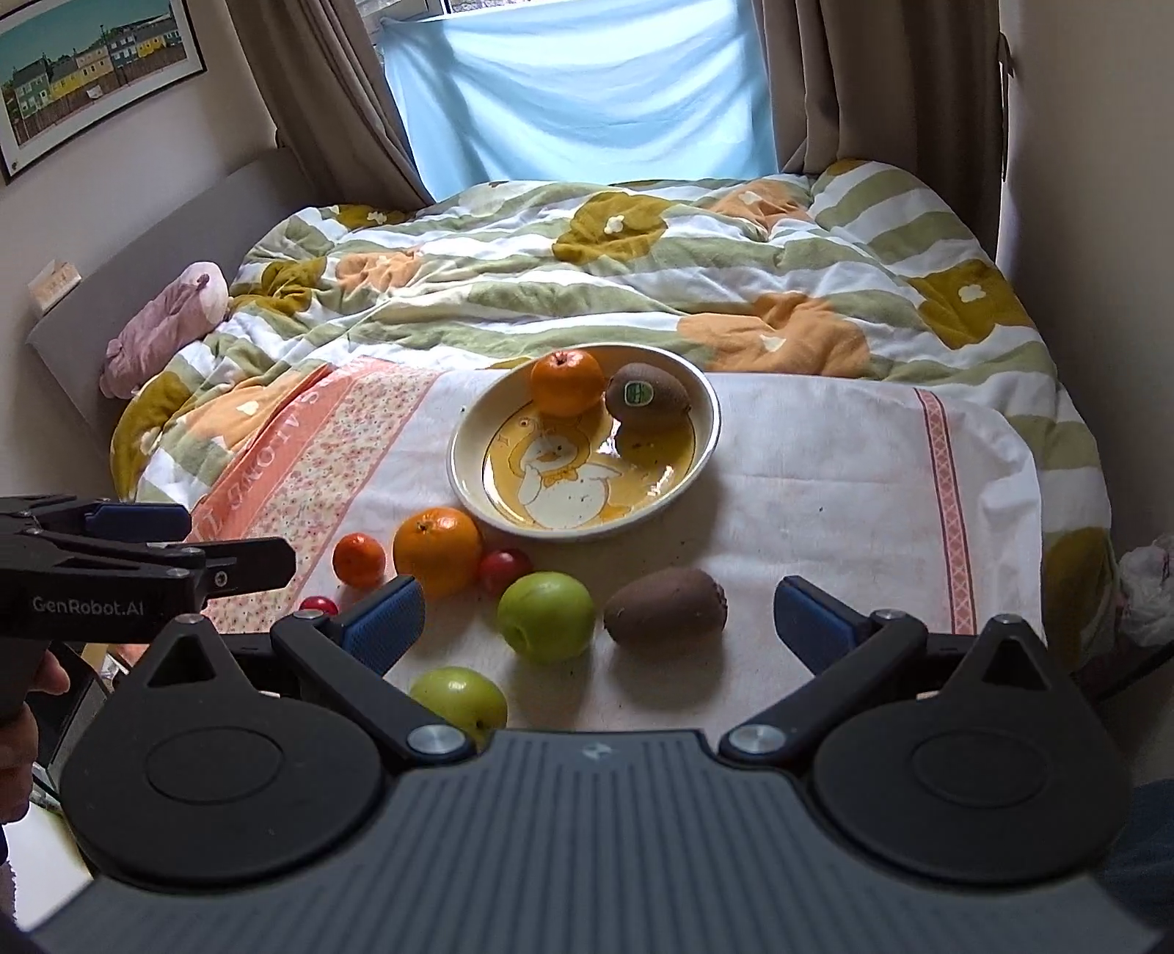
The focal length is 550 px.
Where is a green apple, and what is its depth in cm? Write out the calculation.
Location: (544, 610)
Opposite edges: (497, 617), (594, 617)
Size in the image = 594 - 497 = 97 px
Physical size: about 5.3 cm
Distance from the camera = focal length * physical size / size in the image = 550 * 5.3 / 97 = 30.1 cm
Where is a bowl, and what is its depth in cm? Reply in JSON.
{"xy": [532, 475], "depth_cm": 40.1}
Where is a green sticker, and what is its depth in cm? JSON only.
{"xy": [637, 392], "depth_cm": 38.4}
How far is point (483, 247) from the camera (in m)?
1.138
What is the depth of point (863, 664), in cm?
7.1
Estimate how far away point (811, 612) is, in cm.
10.8
